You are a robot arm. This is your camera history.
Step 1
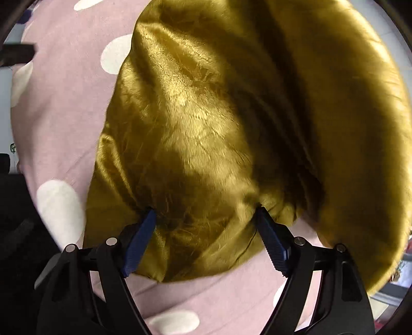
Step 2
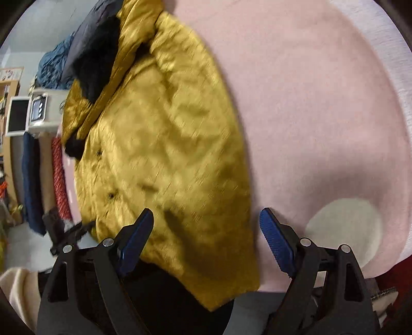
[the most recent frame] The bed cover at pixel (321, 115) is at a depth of nine centimetres.
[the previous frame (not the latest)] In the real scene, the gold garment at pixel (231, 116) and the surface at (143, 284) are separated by nineteen centimetres, point to point.
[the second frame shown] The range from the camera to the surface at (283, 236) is eight centimetres.
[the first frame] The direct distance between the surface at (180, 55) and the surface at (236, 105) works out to five centimetres.
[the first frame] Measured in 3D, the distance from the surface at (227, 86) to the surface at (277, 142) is five centimetres.
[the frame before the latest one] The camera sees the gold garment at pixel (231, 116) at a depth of ten centimetres.
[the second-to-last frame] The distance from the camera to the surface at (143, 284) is fourteen centimetres.
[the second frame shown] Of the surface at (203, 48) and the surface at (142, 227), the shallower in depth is the surface at (142, 227).
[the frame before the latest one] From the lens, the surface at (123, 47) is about thirteen centimetres away.
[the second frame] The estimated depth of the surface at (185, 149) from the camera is fifteen centimetres.
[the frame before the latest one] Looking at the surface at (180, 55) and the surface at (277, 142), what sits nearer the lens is the surface at (180, 55).
